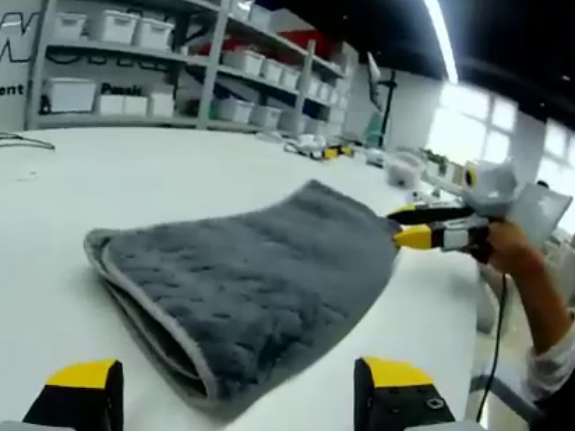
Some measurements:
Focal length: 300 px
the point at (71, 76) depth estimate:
1868 millimetres.
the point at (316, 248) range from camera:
274 millimetres.
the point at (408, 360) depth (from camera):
200 millimetres.
